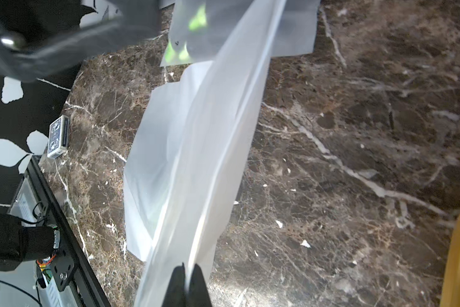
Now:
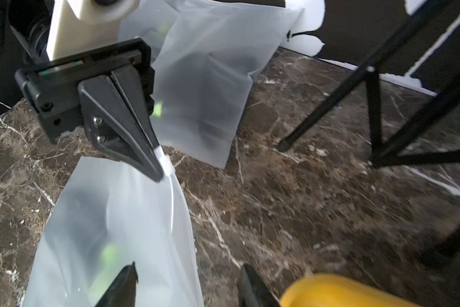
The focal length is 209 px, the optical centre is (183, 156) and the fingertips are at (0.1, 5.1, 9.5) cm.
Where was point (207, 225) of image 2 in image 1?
[299, 137]
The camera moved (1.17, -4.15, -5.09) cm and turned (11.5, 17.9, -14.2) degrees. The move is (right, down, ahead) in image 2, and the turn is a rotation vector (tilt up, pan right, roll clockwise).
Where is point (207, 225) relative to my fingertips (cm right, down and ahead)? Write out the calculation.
Match in image 1: (299, 137)
Lens distortion: small, but non-square pixels can throw off triangulation
Depth by eye ≈ 30.5 cm
Right of the camera ≈ 3.5 cm
Down from the camera ≈ 9.4 cm
Offset = (right, down, depth) − fingertips = (3.5, 9.4, 30.5) − (0.1, 5.1, 9.5) = (3.4, 4.3, 21.0) cm
Between the fingers? no
